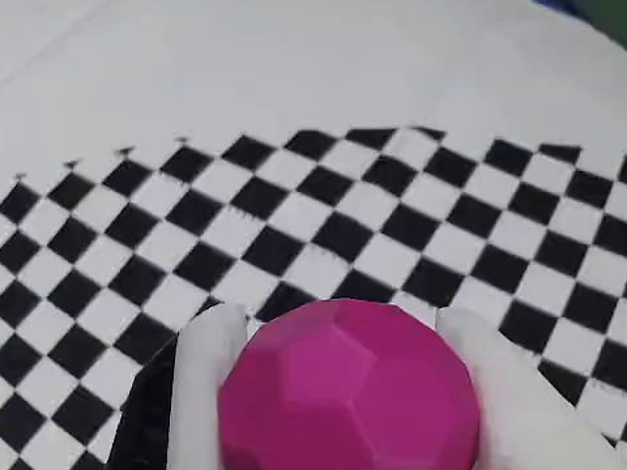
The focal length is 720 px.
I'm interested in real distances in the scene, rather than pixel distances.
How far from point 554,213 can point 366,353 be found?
0.23m

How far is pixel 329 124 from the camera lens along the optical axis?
0.33 meters

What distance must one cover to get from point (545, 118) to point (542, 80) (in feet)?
0.10

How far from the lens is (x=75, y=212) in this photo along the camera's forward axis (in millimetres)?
303

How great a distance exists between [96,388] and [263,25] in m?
0.23

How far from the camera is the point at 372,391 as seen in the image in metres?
0.08

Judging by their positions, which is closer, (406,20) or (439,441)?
(439,441)

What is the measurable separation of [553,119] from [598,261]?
87 mm

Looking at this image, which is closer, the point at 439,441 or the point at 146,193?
the point at 439,441

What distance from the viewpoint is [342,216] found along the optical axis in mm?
295

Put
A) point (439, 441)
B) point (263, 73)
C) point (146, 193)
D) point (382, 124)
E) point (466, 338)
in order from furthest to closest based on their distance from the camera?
point (263, 73) → point (382, 124) → point (146, 193) → point (466, 338) → point (439, 441)

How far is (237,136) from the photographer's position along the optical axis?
327 millimetres

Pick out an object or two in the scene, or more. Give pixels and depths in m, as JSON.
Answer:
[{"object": "small magenta-pink faceted ball", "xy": [349, 413], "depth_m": 0.076}]

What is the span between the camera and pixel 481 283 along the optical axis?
0.27m

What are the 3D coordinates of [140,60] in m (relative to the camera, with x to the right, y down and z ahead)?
(-0.096, -0.094, 0.370)

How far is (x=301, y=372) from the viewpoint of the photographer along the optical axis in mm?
81

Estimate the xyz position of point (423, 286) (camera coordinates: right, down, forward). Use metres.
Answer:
(0.042, 0.020, 0.273)

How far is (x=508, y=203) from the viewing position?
298 mm
